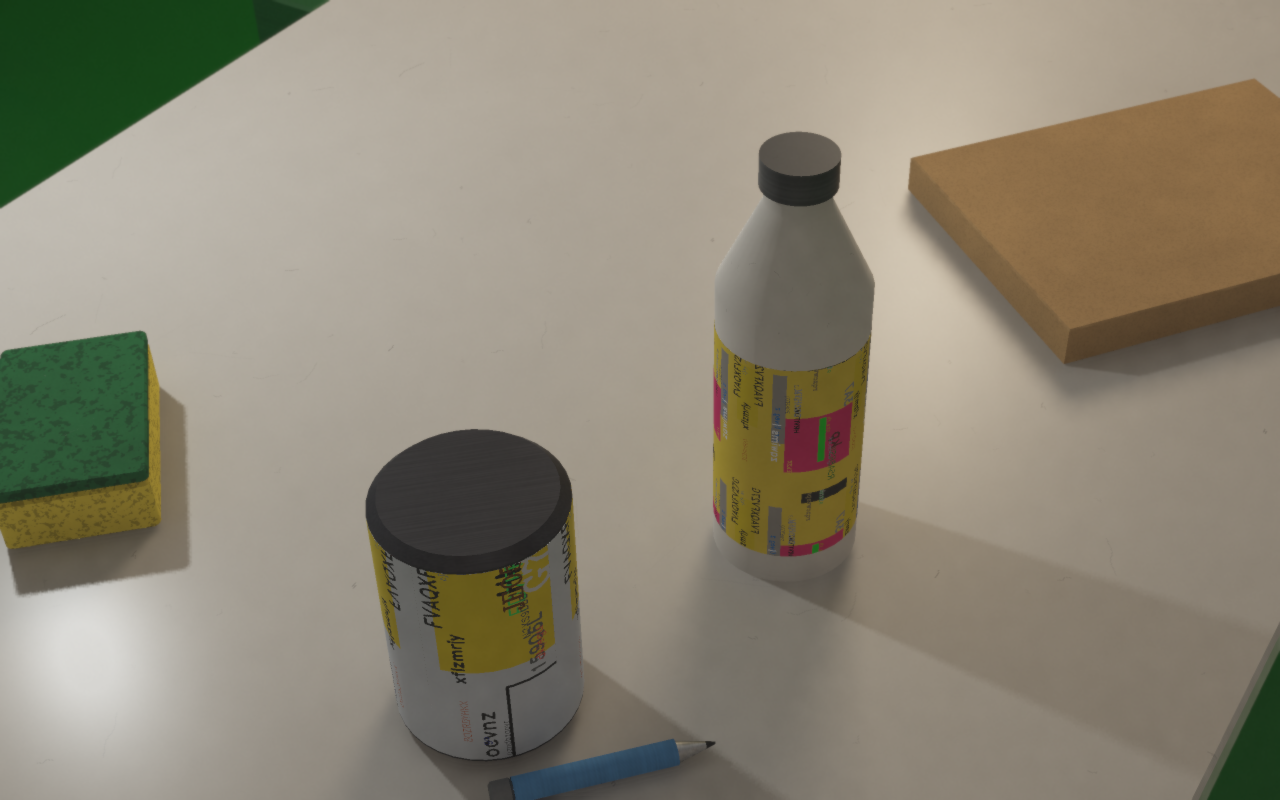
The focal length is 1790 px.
Input: Tell me the distance between the camera and the sponge at <79, 439>. (Unit: cm) Use a full sentence.
Output: From the viewpoint of this photo, the sponge at <79, 439> is 77.8 centimeters away.
Input: Please give distance of the box at <1122, 217> from the bottle at <791, 371>. (Unit: cm) Use a full sentence.
Output: Going straight from the box at <1122, 217> to the bottle at <791, 371> covers 31.2 centimeters.
Input: From where this photo was taken, how far away is the can at <478, 592>? (Unit: cm) Use a full sentence.
Output: In this image, the depth of the can at <478, 592> is roughly 61.7 centimeters.
